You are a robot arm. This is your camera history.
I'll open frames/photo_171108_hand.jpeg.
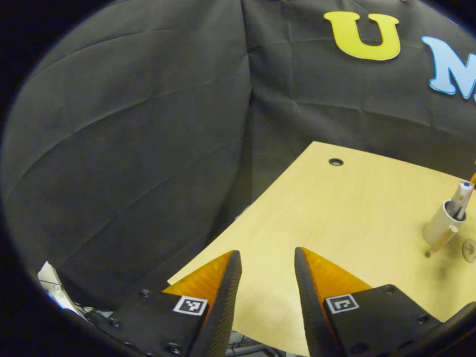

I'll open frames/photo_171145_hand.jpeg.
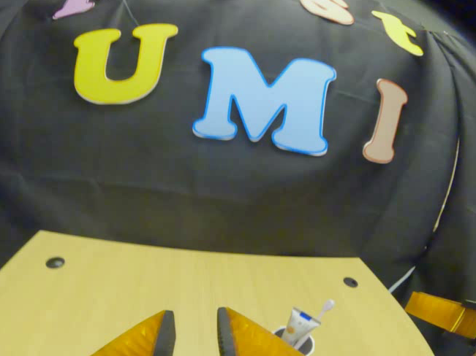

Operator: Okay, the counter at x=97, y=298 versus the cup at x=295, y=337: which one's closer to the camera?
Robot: the cup
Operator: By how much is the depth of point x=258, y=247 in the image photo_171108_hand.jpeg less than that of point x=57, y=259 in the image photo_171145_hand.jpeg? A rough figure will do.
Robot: 0.12 metres
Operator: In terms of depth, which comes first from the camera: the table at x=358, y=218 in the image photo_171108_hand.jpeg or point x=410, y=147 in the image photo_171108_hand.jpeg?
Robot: the table at x=358, y=218 in the image photo_171108_hand.jpeg
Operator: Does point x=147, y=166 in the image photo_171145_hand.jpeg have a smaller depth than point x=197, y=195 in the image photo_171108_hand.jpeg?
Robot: yes
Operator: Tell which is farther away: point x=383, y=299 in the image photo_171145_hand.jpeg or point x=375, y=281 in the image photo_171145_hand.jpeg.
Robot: point x=375, y=281 in the image photo_171145_hand.jpeg
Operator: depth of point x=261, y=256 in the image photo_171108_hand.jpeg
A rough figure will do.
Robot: 0.35 metres
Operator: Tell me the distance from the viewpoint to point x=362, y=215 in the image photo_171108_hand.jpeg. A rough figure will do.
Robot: 0.38 metres
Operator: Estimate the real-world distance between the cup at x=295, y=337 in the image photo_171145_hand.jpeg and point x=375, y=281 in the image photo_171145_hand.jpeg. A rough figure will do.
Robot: 0.64 metres
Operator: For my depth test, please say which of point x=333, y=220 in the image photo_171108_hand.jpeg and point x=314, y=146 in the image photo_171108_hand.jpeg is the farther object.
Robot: point x=314, y=146 in the image photo_171108_hand.jpeg
